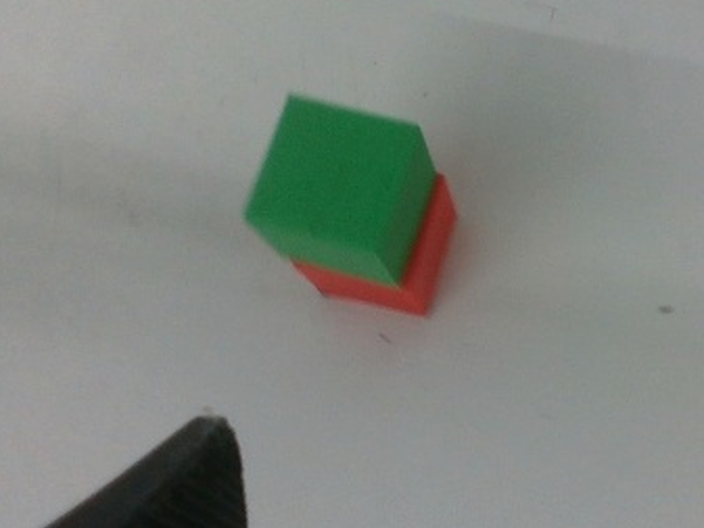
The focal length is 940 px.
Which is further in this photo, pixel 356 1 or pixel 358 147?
pixel 356 1

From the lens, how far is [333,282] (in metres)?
0.393

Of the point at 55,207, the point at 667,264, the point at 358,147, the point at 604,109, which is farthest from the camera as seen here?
the point at 55,207

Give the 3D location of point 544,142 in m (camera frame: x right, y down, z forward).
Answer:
(0.088, -0.056, 0.427)

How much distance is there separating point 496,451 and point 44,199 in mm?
241

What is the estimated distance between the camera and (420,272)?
1.248 feet

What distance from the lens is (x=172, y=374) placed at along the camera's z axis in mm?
426

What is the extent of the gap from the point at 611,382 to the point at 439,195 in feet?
0.352

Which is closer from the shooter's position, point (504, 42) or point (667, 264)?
point (667, 264)

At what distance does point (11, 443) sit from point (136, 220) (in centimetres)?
11.0

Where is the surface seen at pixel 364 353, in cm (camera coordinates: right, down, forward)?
(0.6, 3.9, 41.2)

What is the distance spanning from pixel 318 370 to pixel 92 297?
4.35 inches

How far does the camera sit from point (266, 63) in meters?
0.464

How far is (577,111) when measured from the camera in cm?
42.8

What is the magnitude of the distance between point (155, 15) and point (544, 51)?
0.636ft

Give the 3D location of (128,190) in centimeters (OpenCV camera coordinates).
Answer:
(-10.4, -3.4, 45.7)

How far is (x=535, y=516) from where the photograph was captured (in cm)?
37.8

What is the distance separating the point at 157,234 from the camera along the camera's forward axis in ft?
1.467

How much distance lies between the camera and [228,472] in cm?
11.6

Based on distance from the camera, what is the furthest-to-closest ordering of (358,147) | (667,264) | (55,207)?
1. (55,207)
2. (667,264)
3. (358,147)

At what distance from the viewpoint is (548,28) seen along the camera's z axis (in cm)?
44.4

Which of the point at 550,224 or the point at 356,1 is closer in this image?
the point at 550,224

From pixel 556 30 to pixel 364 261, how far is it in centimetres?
17.8
